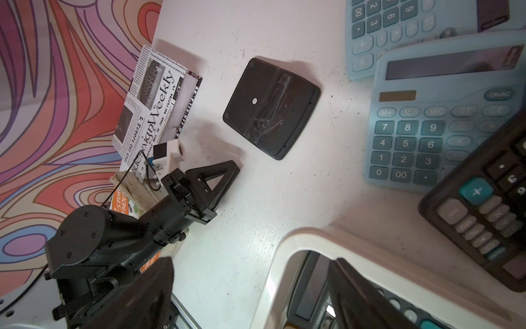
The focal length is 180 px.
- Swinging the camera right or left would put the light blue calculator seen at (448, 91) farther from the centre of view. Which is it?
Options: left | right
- left
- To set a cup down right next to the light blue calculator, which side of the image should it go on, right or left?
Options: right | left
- right
